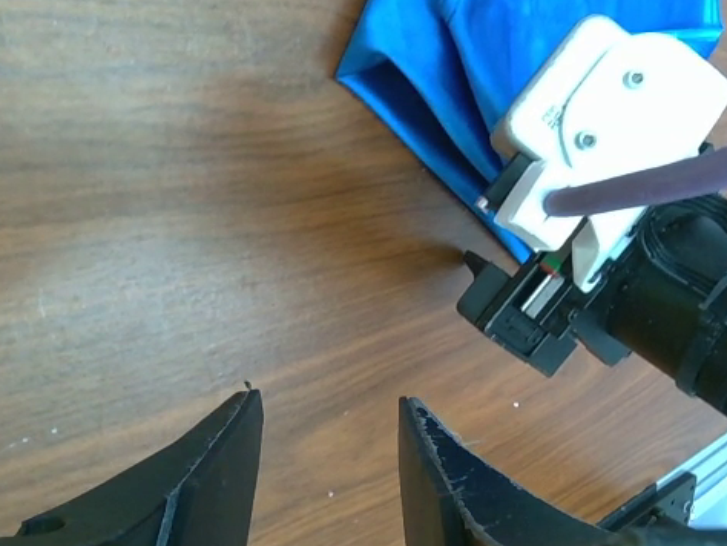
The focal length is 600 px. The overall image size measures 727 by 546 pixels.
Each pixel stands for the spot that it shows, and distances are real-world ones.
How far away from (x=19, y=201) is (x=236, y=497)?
5.59 inches

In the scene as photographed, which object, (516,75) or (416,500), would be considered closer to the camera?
(416,500)

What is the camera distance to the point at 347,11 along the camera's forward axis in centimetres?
25.9

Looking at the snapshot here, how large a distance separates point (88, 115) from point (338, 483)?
0.216 meters

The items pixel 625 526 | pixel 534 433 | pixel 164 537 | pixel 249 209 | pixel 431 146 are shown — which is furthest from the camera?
pixel 625 526

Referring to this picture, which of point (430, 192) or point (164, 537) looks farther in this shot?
point (430, 192)

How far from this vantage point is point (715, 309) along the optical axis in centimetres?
19.3

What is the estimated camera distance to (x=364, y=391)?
31.3 centimetres

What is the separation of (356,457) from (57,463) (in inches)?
5.97

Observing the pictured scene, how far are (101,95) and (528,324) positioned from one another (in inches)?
6.89

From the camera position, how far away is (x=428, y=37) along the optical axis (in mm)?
260

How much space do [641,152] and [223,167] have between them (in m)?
0.153

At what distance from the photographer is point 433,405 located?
349mm

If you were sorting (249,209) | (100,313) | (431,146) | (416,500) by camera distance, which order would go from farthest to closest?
1. (431,146)
2. (249,209)
3. (100,313)
4. (416,500)

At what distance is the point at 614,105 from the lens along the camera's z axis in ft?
0.507

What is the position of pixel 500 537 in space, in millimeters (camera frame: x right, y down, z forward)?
(15, 29, 65)

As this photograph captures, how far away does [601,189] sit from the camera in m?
0.151

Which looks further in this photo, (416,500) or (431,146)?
(431,146)

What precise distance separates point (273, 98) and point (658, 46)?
0.480 feet

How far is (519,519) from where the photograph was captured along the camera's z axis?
0.243 feet

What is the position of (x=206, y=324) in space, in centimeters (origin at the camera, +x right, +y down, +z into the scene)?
(-6.6, 2.2, 25.0)

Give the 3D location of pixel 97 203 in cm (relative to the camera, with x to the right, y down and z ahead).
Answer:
(-9.5, -2.5, 21.4)

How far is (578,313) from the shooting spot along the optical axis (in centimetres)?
21.9
